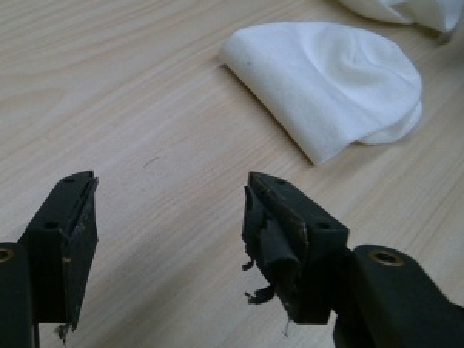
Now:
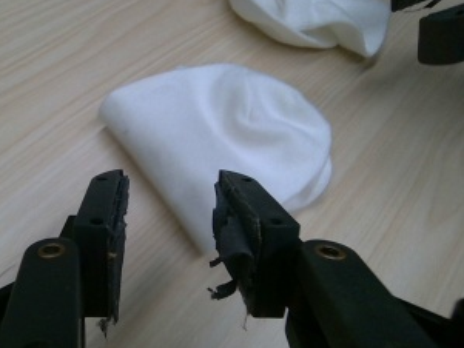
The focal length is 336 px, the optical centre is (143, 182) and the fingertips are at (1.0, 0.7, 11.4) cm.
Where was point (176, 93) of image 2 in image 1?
[289, 38]
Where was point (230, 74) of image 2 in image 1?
[333, 28]
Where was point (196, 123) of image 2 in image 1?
[307, 62]
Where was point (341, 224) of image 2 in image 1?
[426, 159]
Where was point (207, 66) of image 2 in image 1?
[310, 22]
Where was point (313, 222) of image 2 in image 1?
[402, 155]
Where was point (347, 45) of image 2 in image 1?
[424, 22]
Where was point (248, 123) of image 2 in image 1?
[352, 65]
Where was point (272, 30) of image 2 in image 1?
[358, 2]
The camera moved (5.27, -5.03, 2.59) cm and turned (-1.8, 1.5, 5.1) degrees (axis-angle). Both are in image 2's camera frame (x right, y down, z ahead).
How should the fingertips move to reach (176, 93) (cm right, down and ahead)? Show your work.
In image 1: (289, 38)
Lens distortion: small
Without the rotation = (289, 38) rotated by (1.8, -1.5, -5.1) degrees = (267, 15)
Disparity in x = 267 - 176 = 91 px
Pixels from centre = 267 - 143 = 124 px
Depth = (focal length * move right - pixels from centre * move ahead) / disparity = (336 * 5.27 - 124 * 2.59) / 91 = (1770.72 - 321.16) / 91 = 1449.56 / 91 = 15.9 cm
Right of the camera = (x - centre x) * depth / focal length = (176 - 143) * 15.9 / 336 = 1.6 cm
Down from the camera = (y - centre y) * depth / focal length = (93 - 182) * 15.9 / 336 = -4.2 cm
Offset = (right, down, depth) - fingertips = (1.6, -4.2, 15.9) - (1.0, 0.7, 11.4) = (0.6, -4.9, 4.5) cm
Between the fingers? no
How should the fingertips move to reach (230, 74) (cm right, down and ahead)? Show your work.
In image 1: (333, 28)
Lens distortion: small
Without the rotation = (333, 28) rotated by (1.8, -1.5, -5.1) degrees = (310, 1)
Disparity in x = 310 - 230 = 80 px
Pixels from centre = 310 - 143 = 167 px
Depth = (focal length * move right - pixels from centre * move ahead) / disparity = (336 * 5.27 - 167 * 2.59) / 80 = (1770.72 - 432.53) / 80 = 1338.19 / 80 = 16.7 cm
Right of the camera = (x - centre x) * depth / focal length = (230 - 143) * 16.7 / 336 = 4.3 cm
Down from the camera = (y - centre y) * depth / focal length = (74 - 182) * 16.7 / 336 = -5.4 cm
Offset = (right, down, depth) - fingertips = (4.3, -5.4, 16.7) - (1.0, 0.7, 11.4) = (3.3, -6.1, 5.3) cm
Between the fingers? no
